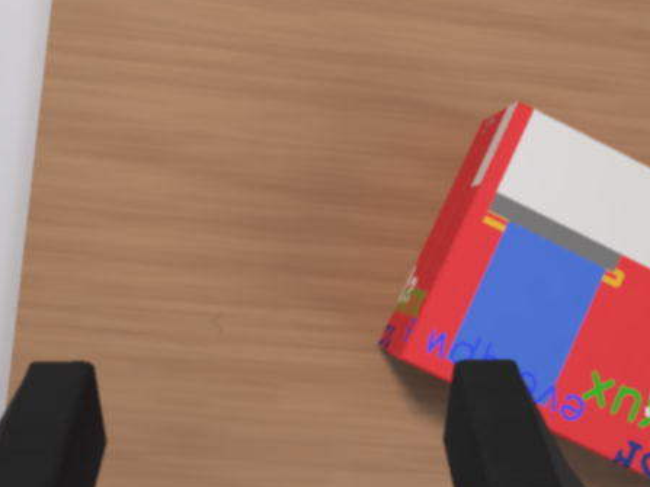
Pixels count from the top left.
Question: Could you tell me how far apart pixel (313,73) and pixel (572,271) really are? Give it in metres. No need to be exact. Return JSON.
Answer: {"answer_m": 0.10}

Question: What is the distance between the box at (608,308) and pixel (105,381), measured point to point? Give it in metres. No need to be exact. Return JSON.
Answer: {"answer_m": 0.16}

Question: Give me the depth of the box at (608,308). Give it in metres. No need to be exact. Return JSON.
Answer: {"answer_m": 0.23}

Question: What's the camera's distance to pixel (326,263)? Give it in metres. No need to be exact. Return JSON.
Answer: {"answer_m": 0.26}

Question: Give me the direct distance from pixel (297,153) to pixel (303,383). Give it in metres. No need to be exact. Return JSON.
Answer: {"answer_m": 0.08}

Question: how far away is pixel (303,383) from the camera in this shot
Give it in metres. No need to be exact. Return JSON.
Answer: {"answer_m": 0.26}

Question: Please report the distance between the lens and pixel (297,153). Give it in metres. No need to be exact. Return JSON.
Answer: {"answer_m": 0.26}

